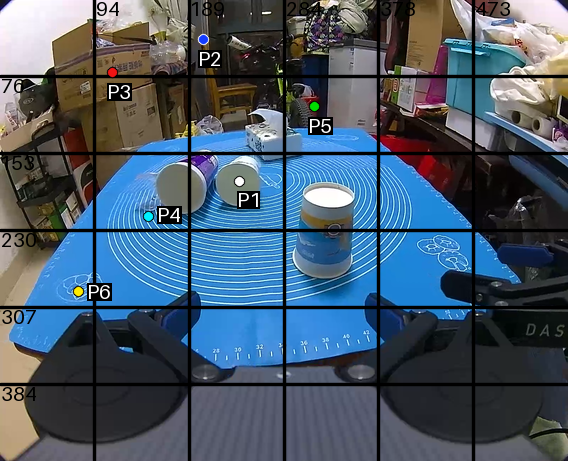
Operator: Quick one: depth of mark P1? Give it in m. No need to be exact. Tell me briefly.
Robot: I'd estimate 0.38 m.
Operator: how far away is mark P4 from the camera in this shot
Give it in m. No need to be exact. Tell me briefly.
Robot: 0.38 m from the camera.
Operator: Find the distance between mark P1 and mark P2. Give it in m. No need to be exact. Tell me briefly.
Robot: Straight line: 1.94 m.
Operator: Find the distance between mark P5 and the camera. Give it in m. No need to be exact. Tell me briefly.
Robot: About 2.18 m from the camera.
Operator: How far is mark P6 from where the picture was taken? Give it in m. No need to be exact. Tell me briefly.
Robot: Approximately 0.25 m.
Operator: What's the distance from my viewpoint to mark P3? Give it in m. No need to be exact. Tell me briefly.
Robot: Mark P3 sits about 0.78 m away.
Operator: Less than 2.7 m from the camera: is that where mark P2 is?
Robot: yes
